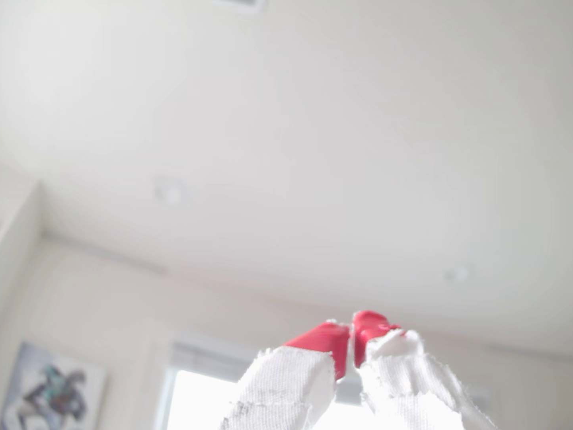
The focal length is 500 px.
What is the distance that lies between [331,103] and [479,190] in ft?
0.55

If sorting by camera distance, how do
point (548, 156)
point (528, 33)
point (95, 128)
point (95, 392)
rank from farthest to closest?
point (95, 392) → point (95, 128) → point (548, 156) → point (528, 33)

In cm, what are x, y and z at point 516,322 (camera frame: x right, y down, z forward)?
(30.6, 14.4, 58.2)

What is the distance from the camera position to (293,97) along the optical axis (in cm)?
40.6

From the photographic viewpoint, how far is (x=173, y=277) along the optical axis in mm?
610

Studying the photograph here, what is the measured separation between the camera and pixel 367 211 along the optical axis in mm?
484

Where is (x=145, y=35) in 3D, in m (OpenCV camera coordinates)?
(-0.122, -0.154, 0.378)

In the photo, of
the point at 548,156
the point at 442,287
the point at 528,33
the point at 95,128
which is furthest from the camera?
the point at 442,287

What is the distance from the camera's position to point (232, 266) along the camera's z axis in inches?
22.50

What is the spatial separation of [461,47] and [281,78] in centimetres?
15.1

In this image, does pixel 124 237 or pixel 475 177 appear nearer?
pixel 475 177

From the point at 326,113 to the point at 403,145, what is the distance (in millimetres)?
74

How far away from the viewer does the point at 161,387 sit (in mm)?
514

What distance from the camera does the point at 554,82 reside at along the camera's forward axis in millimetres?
350

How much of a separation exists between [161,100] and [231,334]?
0.983 feet

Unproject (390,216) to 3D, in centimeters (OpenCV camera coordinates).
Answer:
(10.4, 0.1, 48.4)

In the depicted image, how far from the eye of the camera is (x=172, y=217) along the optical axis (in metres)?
0.53

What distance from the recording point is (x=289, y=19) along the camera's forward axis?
1.169 ft

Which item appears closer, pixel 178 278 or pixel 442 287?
pixel 442 287

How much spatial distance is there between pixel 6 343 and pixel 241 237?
33.2 cm

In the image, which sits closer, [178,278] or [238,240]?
[238,240]

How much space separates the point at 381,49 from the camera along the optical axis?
1.192ft

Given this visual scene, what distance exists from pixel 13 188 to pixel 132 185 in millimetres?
176
